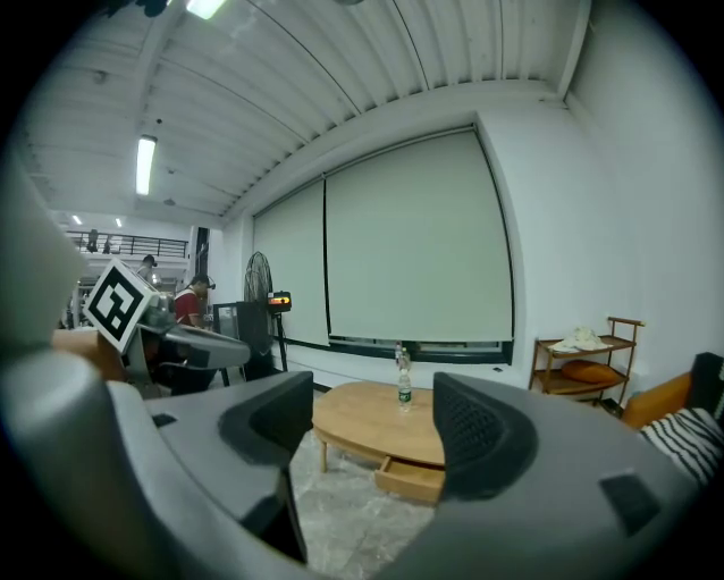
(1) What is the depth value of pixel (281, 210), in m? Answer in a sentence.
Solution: The range from the camera to pixel (281, 210) is 2.38 m.
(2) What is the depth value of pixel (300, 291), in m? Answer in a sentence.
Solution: The range from the camera to pixel (300, 291) is 2.17 m.
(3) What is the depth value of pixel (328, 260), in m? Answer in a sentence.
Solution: The range from the camera to pixel (328, 260) is 1.92 m.
